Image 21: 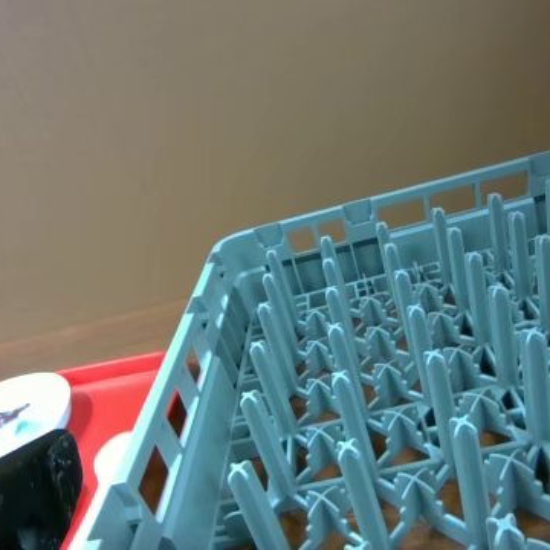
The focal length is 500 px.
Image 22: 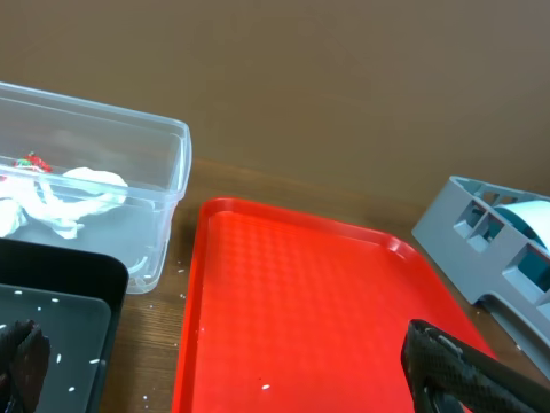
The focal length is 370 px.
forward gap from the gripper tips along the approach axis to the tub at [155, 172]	0.36m
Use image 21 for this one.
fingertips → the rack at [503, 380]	0.28m
